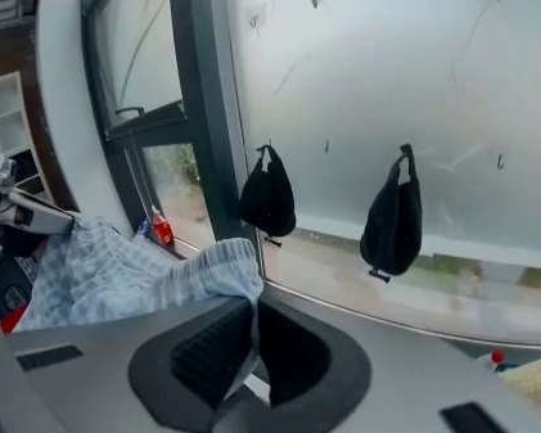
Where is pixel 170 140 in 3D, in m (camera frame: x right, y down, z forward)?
(-0.320, -0.240, 0.544)

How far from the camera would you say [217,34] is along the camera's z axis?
0.337m

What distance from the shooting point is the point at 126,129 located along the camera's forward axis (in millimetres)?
659

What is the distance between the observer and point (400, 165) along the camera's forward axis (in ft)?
1.106

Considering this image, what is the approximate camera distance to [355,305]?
1.921ft

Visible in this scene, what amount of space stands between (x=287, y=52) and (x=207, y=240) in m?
0.791

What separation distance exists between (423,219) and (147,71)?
94.1cm

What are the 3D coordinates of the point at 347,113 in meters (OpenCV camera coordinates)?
(0.158, -0.203, 0.346)

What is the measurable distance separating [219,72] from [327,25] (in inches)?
10.33

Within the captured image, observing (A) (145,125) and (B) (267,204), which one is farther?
(A) (145,125)

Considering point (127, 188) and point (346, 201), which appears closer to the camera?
point (346, 201)

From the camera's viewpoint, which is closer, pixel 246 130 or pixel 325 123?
pixel 325 123

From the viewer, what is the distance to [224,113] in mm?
427

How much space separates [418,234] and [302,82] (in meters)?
0.393

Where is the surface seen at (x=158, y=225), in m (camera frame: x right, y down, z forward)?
(-0.615, 0.057, 0.974)

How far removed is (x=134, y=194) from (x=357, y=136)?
1.275 metres

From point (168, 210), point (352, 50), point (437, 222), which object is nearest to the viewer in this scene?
point (352, 50)

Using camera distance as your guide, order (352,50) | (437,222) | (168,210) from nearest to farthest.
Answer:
(352,50) < (437,222) < (168,210)

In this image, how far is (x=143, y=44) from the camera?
45.3 cm

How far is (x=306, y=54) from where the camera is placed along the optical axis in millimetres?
319

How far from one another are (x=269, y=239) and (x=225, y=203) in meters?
0.175

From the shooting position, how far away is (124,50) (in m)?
0.514

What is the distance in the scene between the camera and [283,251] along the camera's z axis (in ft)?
2.097
